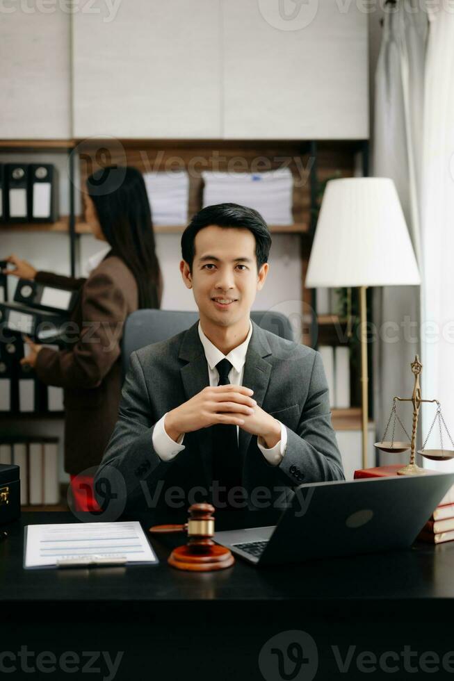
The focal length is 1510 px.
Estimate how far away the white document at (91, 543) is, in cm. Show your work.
Edges: (24, 547), (150, 543)
Actual size: about 26.4 cm
Size in the image = sqrt((150 - 24)^2 + (547 - 543)^2) = 126 px
Depth = focal length * actual size / size in the image = 1510 * 26.4 / 126 = 316.4 cm
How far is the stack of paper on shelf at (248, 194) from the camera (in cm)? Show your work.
Edges: (203, 197), (292, 197)
Actual size: about 32.0 cm
Size in the image = 292 - 203 = 89 px
Depth = focal length * actual size / size in the image = 1510 * 32.0 / 89 = 542.9 cm
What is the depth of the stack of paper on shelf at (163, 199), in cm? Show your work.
Edges: (165, 171), (165, 227)
Actual size: about 19.7 cm
Size in the image = 227 - 171 = 56 px
Depth = focal length * actual size / size in the image = 1510 * 19.7 / 56 = 531.2 cm
